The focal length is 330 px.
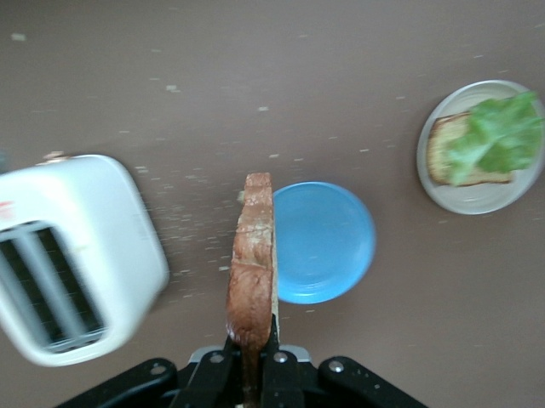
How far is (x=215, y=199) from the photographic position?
501 millimetres

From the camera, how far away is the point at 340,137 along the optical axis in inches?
19.34

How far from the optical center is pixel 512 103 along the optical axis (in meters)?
0.46

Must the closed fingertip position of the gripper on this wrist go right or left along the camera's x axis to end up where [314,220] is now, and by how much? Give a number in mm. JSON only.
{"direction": "right", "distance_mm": 71}

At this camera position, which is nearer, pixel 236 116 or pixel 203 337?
pixel 236 116

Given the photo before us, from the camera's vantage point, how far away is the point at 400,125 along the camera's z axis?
49.4cm

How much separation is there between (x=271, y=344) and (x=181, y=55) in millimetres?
433

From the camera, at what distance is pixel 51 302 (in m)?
0.36

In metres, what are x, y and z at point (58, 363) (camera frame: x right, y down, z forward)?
(-0.245, 0.176, 0.369)

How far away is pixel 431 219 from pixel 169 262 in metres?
0.42

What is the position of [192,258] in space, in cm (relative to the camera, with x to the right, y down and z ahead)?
(-13.2, 8.1, 52.1)

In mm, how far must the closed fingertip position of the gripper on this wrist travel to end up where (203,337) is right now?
437

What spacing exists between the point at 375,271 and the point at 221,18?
44.8 centimetres

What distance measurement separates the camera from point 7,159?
1.522 feet

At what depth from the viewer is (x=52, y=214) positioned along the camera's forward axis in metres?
0.33

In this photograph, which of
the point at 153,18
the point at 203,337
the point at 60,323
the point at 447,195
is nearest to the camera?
the point at 60,323

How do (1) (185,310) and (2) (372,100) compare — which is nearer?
(2) (372,100)

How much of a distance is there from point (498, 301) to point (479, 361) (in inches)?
4.92

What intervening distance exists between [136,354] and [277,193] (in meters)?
0.37

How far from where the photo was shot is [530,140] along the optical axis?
1.556ft

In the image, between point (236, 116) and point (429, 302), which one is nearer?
point (236, 116)

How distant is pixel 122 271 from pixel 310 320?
0.33 metres

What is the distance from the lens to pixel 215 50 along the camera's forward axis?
0.45 meters

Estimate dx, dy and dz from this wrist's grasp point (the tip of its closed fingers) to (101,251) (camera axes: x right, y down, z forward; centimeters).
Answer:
(-17.5, -1.6, 18.6)

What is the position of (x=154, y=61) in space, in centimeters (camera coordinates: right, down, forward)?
(-16.5, -20.0, 44.8)

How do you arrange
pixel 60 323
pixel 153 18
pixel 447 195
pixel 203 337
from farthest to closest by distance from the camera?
pixel 203 337 → pixel 447 195 → pixel 153 18 → pixel 60 323

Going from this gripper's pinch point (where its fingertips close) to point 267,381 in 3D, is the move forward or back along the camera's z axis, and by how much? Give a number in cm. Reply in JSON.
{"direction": "back", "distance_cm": 6.5}
